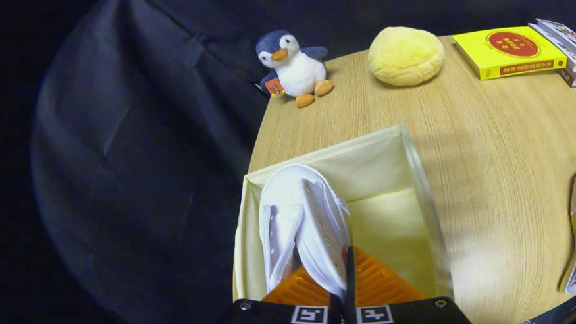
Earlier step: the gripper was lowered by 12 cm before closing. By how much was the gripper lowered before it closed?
12 cm
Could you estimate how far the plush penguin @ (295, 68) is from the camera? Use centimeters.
About 45.7 cm.
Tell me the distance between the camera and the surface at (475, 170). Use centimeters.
About 23.4 cm.
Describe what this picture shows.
A gripper with orange fingers is at a white shoe over a cream fabric bin on a wooden table, with a stuffed penguin, a round yellow plush item and some books or boxes further back.
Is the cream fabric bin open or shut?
Open
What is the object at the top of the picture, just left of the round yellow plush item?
It is a stuffed toy penguin.
